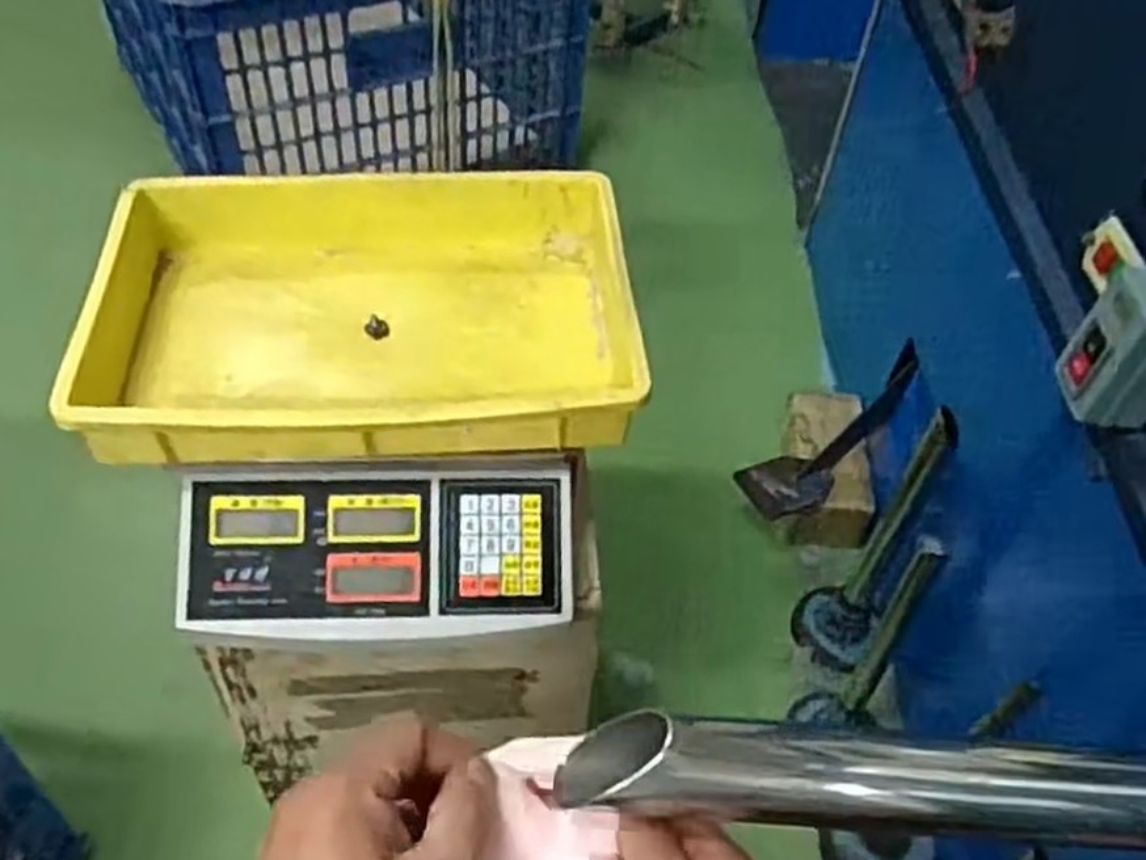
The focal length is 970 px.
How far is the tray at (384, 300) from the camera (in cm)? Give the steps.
Edge pixels: (55, 374), (649, 367)
Real span ≈ 41.4 cm
Span in the image = √((649 − 55)² + (374 − 367)²) = 594 px
Distance from the camera = focal length × real span ÷ span in the image = 970 × 41.4 ÷ 594 = 67.6 cm
